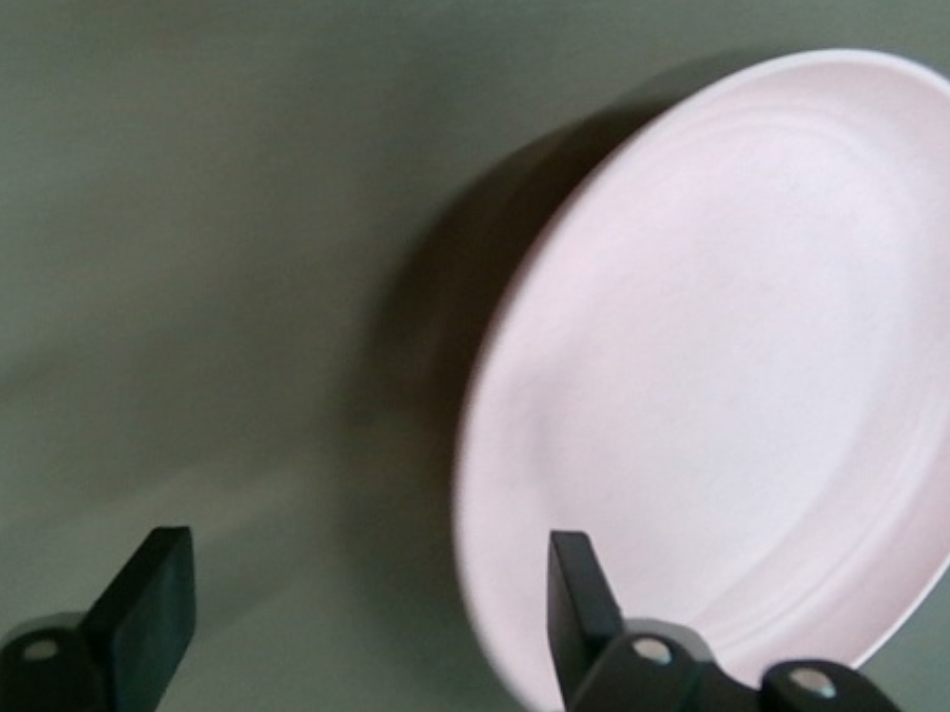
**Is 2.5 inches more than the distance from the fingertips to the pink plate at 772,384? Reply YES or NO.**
NO.

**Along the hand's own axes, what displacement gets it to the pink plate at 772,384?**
4.6 inches to the right / 1.0 inches up / 3.2 inches forward.

